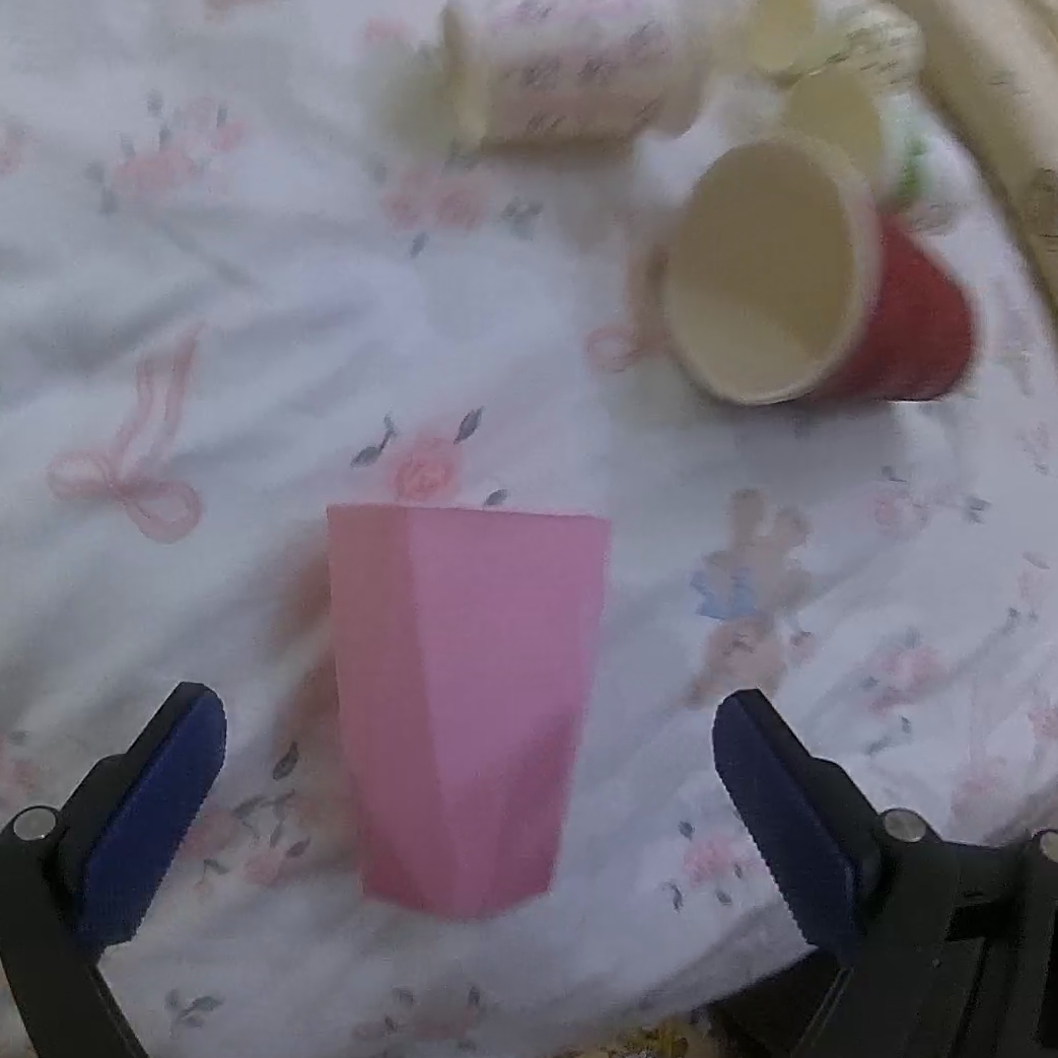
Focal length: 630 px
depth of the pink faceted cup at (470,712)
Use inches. 4.8
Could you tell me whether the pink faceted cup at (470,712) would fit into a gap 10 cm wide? Yes
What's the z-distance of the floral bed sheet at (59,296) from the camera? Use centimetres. 14.7
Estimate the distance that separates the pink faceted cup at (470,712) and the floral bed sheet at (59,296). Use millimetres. 162
